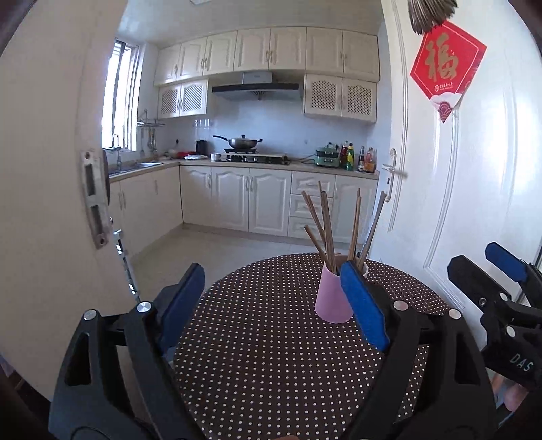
Of the point at (307, 143) and the point at (299, 174), the one in front from the camera's view is the point at (299, 174).
Judging by eye, the point at (120, 125) is 174 centimeters from the camera.
Relative to the camera, the point at (392, 293) sits at a depth of 40 centimeters.
Looking through the camera, the point at (261, 208) is about 203 centimeters away.
The range from the camera to the point at (270, 229) is 209 centimeters.
The photo places the point at (117, 71) at a depth of 141 centimeters.
Measured in 3D, the distance from the point at (120, 125) to the point at (307, 143) is 214 centimeters.
